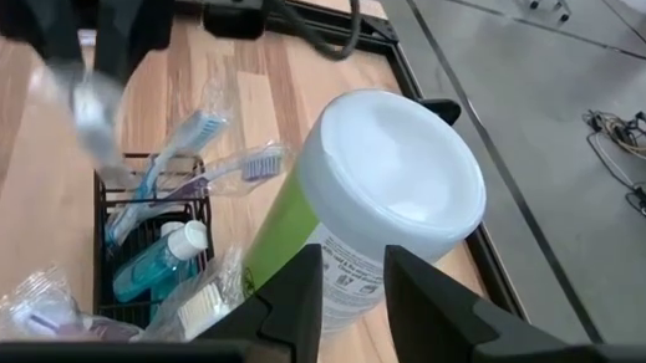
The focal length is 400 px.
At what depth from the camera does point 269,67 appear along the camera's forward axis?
567mm

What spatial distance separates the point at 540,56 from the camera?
3.491m

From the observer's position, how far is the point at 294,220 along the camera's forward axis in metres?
0.235

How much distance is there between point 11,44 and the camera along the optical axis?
0.422 meters

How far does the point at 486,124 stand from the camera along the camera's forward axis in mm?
2516

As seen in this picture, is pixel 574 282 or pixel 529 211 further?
pixel 529 211

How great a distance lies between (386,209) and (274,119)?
34.2cm

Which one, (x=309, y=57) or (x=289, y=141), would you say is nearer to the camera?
(x=289, y=141)

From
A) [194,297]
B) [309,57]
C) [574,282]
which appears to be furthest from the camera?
[574,282]

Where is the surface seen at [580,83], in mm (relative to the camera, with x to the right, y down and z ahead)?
(2193, -830, 3471)

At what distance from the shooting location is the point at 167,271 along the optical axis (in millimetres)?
282

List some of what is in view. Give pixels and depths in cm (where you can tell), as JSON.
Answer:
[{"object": "lime-green cup", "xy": [383, 203], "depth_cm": 19.4}, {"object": "black wire-mesh caddy", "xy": [121, 235]}]

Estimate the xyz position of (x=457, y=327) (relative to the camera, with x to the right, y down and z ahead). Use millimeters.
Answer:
(21, 23, 62)

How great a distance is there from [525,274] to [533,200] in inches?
21.20

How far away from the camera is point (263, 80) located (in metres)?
0.547

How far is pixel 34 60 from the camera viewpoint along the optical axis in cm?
42.2

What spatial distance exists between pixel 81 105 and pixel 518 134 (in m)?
2.802

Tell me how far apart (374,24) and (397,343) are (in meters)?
0.696
